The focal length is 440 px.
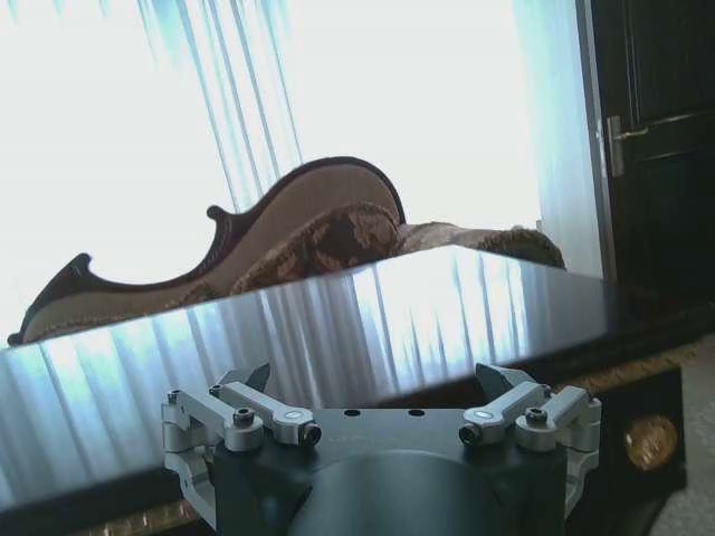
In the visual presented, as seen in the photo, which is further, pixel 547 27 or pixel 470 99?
pixel 470 99

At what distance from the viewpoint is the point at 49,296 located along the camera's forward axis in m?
1.729

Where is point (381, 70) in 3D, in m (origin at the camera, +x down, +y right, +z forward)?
(-1.148, 0.166, 2.503)

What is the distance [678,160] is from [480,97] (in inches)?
47.94

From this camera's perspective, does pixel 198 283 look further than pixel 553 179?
No

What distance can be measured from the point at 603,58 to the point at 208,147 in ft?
6.147

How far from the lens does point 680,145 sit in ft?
5.652

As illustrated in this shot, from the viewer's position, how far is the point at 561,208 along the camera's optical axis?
2.119 metres

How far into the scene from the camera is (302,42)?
239.3 cm

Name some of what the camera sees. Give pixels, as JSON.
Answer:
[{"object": "tabletop", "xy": [336, 324]}]

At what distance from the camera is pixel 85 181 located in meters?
2.228

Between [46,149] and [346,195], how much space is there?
5.137 feet

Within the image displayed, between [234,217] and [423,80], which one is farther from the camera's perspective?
[423,80]

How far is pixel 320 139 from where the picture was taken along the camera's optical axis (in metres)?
2.475

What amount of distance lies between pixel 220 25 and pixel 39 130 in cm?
105.6

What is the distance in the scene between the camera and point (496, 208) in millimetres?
2755

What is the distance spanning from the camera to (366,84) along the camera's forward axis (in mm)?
2493

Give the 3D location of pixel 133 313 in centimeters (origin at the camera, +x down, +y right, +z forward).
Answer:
(16.9, -86.6, 172.0)
